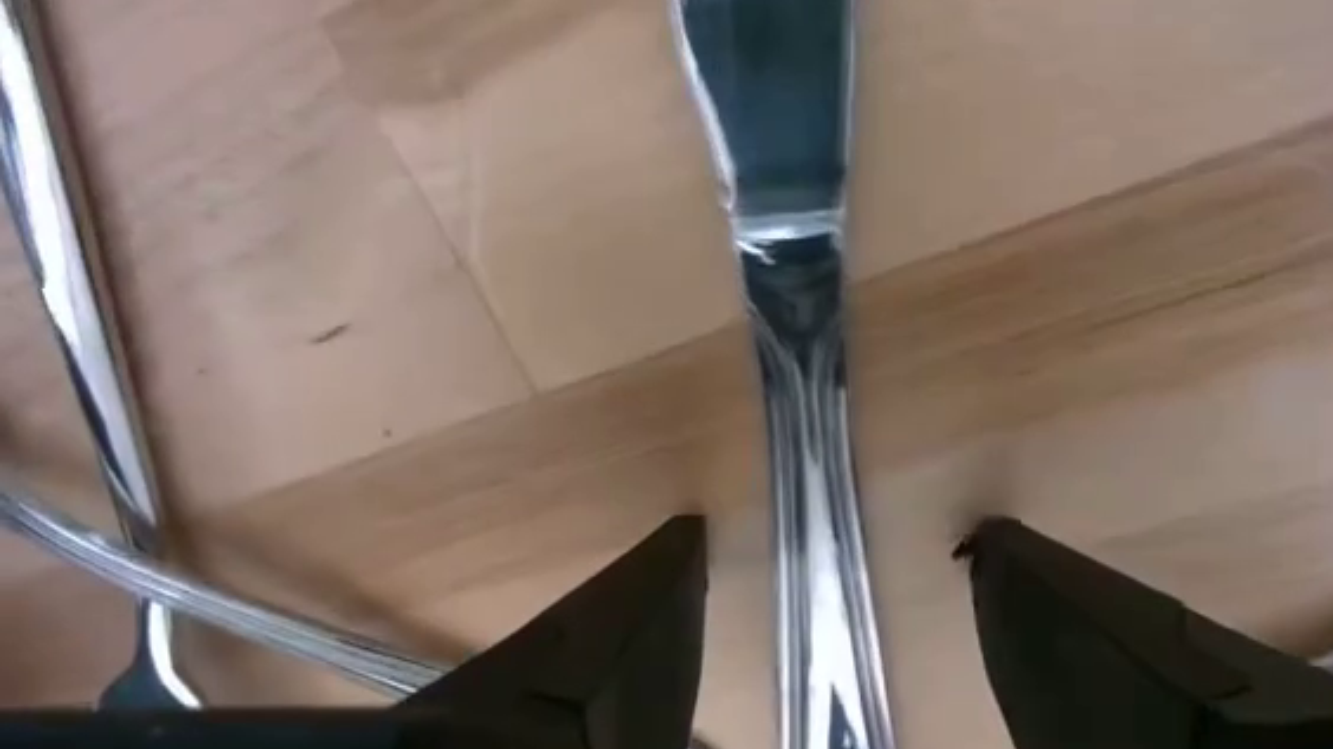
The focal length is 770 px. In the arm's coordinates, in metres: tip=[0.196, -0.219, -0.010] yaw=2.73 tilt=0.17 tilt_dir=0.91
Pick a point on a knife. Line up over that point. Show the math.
Knife: at (802, 461)
Where the gripper would land: (832, 551)
Error right in the image ≈ -0.004 m
Error up in the image ≈ 0.017 m
Image right, in the arm's axes = (cos(yaw), sin(yaw)) = (cos(2.73), sin(2.73)) = (-0.916, 0.400)
Image up, in the arm's axes = (-sin(yaw), cos(yaw)) = (-0.400, -0.916)
Move = error right × image right + error up × image up = -0.004 × (-0.916, 0.400) + 0.017 × (-0.400, -0.916) = (-0.003, -0.017) m
Target = tip + move = (0.196, -0.219) + (-0.003, -0.017) = (0.193, -0.236) m
Distance to move = √((-0.003)² + (-0.017)²) = 0.017 m
Lined up to begin with (within 0.02 m)? 0.017 < 0.02, so yes
